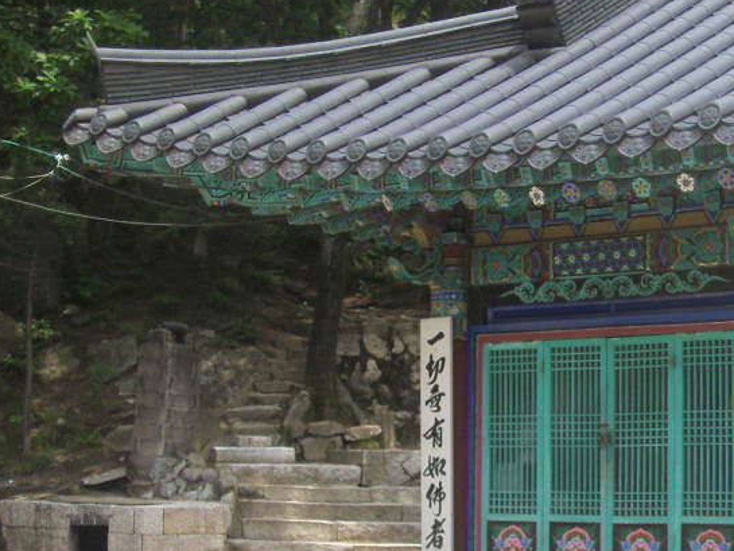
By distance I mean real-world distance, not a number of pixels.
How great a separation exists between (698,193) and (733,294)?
30.1 inches

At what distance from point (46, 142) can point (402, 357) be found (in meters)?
5.89

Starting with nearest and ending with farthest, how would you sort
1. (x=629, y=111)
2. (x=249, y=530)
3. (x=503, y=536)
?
(x=629, y=111)
(x=503, y=536)
(x=249, y=530)

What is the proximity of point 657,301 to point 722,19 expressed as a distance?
2168mm

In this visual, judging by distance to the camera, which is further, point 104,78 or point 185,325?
point 185,325

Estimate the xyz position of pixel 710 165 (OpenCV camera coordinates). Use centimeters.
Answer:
(187, -60, 841)

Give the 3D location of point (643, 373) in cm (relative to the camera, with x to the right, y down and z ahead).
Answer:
(184, 66, 1028)

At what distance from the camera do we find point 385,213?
34.9 feet

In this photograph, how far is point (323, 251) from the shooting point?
19.9m

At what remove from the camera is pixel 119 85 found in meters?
11.1

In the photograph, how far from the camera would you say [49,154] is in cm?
1649

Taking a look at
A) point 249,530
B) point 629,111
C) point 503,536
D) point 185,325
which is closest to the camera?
point 629,111

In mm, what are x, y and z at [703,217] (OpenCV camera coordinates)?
(2199, -379, 10067)

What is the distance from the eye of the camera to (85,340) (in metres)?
21.9

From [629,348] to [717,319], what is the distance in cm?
65

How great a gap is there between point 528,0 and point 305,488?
7.97 meters

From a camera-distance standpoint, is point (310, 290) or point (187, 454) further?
point (310, 290)

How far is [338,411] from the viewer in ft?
66.3

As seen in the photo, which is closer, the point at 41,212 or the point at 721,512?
the point at 721,512

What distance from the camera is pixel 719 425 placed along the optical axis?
32.6 feet

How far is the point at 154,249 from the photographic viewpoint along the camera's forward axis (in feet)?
78.7

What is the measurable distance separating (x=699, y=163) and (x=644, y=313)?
208 cm

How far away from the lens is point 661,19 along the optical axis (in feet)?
37.2
